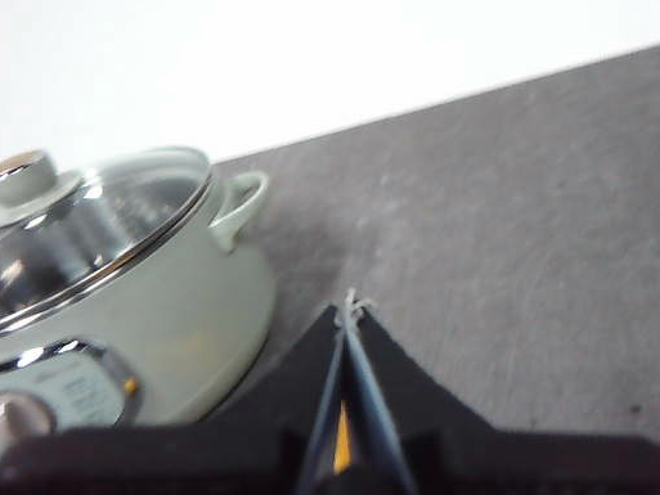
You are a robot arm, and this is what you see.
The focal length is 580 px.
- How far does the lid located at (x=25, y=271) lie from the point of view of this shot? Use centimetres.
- Around 46.7 centimetres.
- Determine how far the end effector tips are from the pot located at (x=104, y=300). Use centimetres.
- The pot located at (x=104, y=300) is 24.1 centimetres away.
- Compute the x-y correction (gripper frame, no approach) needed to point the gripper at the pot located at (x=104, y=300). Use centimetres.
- Go 13.8 centimetres left and 9.6 centimetres down.
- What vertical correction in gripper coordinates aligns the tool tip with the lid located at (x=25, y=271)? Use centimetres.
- It's 14.6 centimetres down in the gripper's frame.
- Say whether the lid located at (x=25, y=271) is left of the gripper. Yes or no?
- yes
